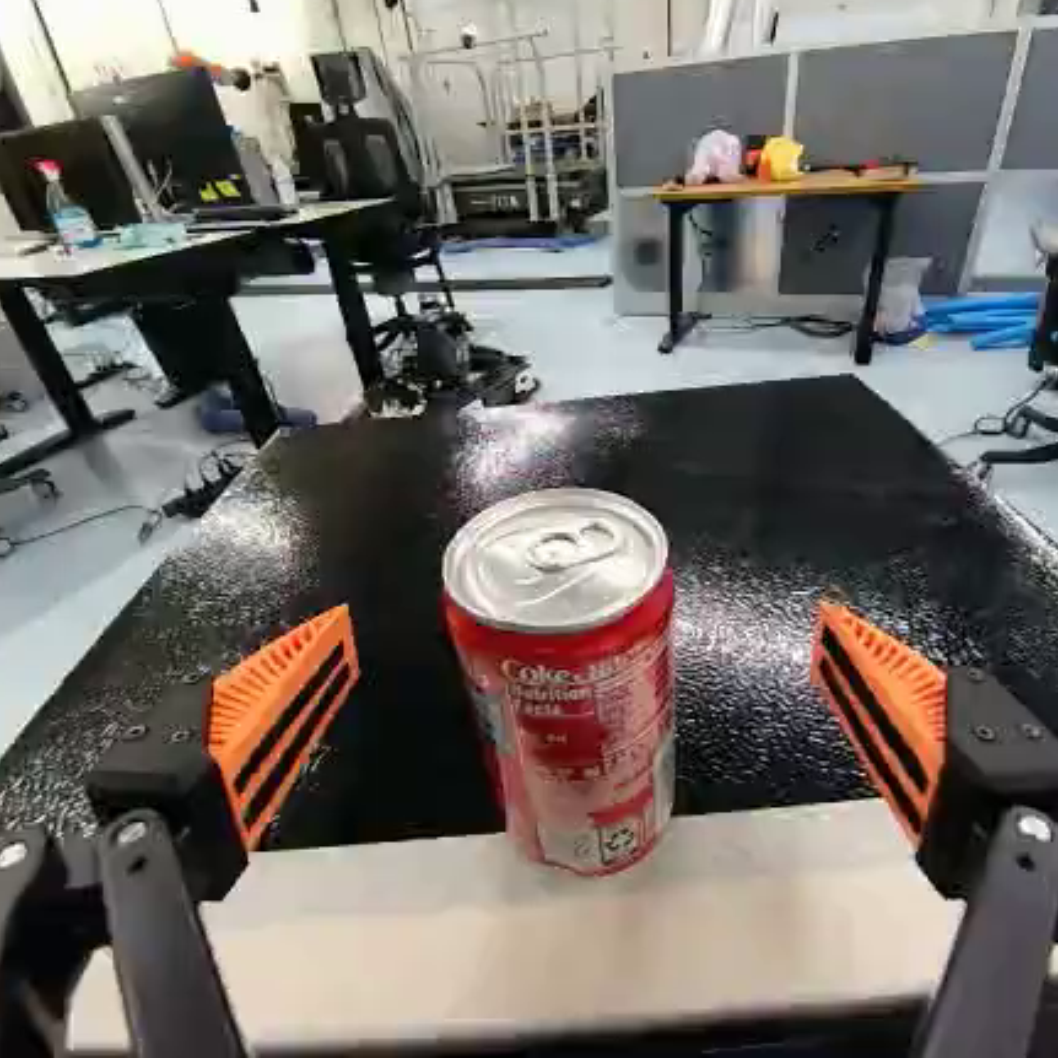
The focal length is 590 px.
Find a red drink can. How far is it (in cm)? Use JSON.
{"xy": [590, 715], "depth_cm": 13.5}
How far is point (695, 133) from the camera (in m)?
2.73
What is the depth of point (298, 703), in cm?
15.0
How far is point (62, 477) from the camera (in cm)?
231.0
